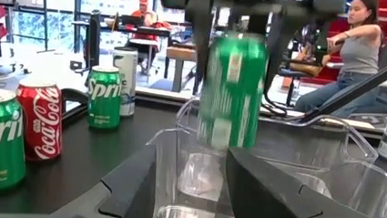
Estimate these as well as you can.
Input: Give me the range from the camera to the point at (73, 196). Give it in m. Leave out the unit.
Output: 0.399
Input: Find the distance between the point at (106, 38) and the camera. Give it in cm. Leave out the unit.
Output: 439.7
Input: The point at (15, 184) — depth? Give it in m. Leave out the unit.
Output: 0.400
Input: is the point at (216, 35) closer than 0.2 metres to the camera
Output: no
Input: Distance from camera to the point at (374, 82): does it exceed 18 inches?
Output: yes
